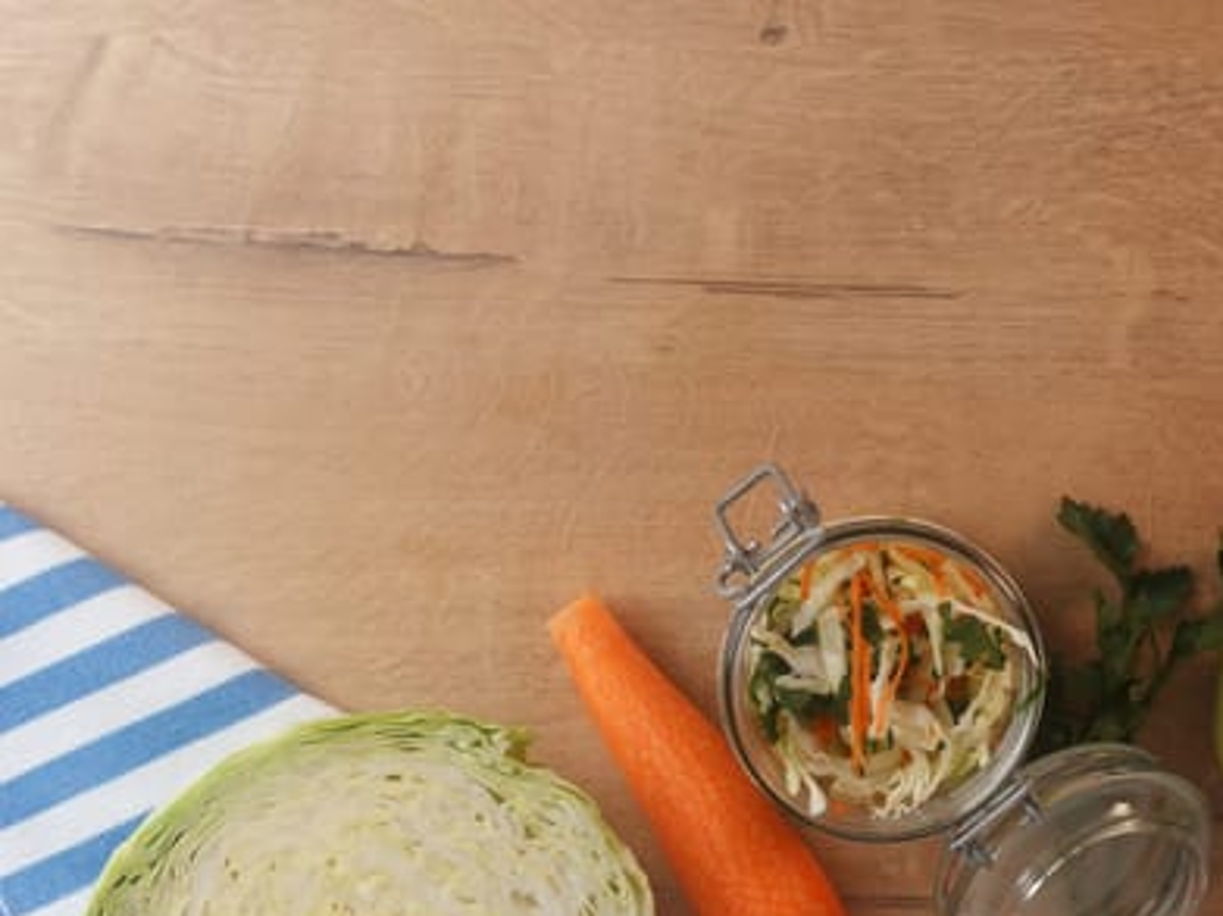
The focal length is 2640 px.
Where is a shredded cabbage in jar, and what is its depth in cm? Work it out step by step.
Position in the image: (883, 676)
Opposite edges: (786, 789), (974, 570)
Span in pixels = √((974 − 786)² + (789 − 570)²) = 289 px
Physical span ≈ 8.7 cm
Distance = focal length × physical span ÷ span in pixels = 2640 × 8.7 ÷ 289 = 79.5 cm
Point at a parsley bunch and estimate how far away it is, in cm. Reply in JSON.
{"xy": [1180, 629], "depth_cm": 82.4}
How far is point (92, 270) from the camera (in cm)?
85.4
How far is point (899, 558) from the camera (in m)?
0.809
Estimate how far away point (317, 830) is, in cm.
77.1
